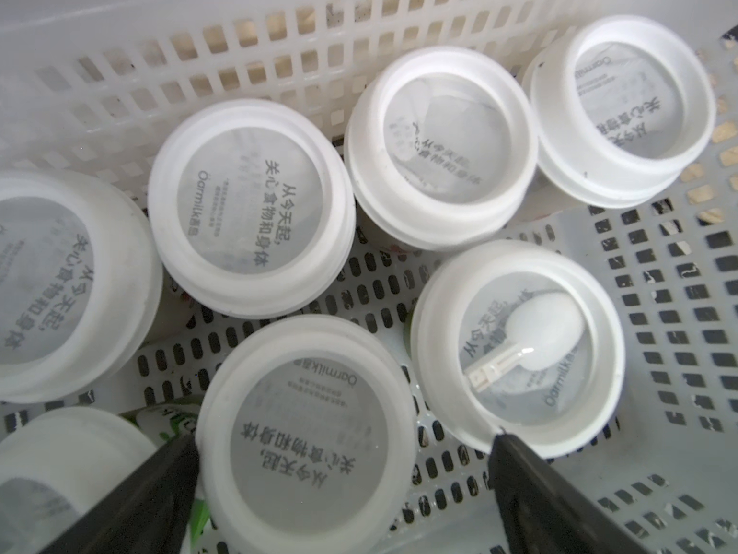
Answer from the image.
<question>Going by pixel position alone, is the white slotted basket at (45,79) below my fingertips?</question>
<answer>Nope.</answer>
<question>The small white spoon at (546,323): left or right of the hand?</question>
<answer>Should be right.</answer>
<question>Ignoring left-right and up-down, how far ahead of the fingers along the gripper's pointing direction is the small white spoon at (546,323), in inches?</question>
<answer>Around 1.2in forward.</answer>
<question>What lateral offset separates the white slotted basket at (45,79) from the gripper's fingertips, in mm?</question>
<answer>93mm to the left.</answer>
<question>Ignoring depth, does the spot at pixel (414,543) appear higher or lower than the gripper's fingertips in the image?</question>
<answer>In the image, the spot at pixel (414,543) appears lower than the gripper's fingertips.</answer>
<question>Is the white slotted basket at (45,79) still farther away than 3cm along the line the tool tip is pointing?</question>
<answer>Yep</answer>
